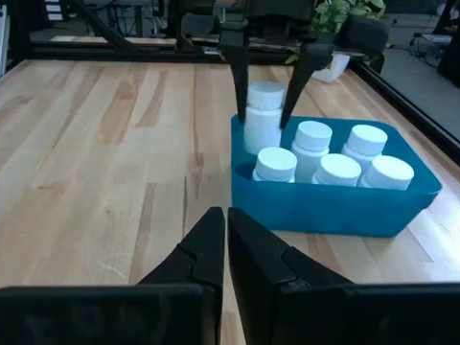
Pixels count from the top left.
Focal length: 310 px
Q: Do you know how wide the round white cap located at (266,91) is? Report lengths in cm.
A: About 3.5 centimeters
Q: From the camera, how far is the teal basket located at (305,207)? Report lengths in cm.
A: About 28.5 centimeters
